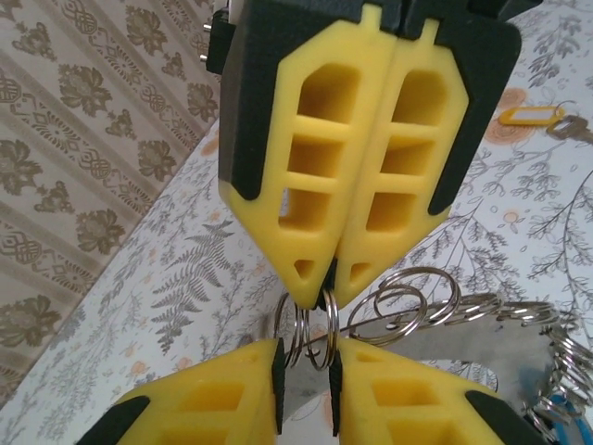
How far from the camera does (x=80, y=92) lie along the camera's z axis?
0.484m

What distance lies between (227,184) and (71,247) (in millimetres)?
516

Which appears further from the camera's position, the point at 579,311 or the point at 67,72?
the point at 67,72

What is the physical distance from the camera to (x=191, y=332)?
13.43 inches

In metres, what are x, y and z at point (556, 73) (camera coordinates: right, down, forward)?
(0.233, -0.135, 0.324)

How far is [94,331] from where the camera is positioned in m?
0.413

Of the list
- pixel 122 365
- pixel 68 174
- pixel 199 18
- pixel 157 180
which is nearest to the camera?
pixel 122 365

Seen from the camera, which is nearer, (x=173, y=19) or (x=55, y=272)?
(x=55, y=272)

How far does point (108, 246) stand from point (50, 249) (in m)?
0.075

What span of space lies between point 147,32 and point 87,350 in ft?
1.517

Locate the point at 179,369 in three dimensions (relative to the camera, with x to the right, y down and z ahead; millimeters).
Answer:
(-108, 131, 321)

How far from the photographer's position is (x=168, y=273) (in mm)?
415

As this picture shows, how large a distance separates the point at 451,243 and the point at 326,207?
0.225 m

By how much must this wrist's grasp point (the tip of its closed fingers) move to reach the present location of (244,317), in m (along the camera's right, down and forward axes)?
(-0.051, 0.050, 0.228)

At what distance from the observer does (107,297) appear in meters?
0.445

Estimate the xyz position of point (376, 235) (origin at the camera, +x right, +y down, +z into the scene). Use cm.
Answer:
(1.7, 0.3, 8.2)

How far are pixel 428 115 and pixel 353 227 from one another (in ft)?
0.091

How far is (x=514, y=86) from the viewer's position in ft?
1.109

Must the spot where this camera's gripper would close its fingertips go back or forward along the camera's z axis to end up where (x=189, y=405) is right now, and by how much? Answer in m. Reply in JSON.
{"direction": "back", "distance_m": 0.029}

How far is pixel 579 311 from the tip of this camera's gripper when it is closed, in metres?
0.197

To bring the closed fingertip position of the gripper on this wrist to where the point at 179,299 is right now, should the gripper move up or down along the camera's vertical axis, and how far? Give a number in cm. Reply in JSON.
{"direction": "down", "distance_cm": 4.6}

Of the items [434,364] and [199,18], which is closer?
[434,364]

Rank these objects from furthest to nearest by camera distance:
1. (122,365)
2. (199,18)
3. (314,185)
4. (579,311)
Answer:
(199,18)
(122,365)
(579,311)
(314,185)

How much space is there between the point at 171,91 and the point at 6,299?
0.378 metres

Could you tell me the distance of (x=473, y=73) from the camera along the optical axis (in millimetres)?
67

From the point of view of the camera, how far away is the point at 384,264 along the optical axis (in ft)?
0.285

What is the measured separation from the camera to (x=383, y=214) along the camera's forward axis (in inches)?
3.38
